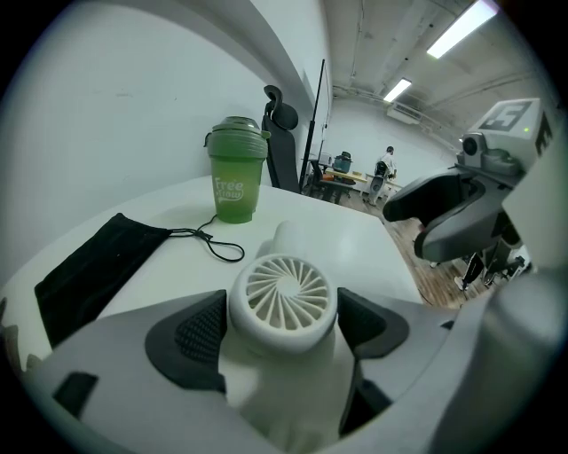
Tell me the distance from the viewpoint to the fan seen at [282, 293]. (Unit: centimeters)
~8.7 centimeters
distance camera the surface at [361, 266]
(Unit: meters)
~0.164 meters
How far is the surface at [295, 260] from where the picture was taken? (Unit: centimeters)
~11.0 centimeters
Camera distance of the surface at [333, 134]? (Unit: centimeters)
~351.8 centimeters
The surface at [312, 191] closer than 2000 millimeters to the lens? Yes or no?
No
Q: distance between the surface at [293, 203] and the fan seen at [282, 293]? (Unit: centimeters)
~26.3 centimeters
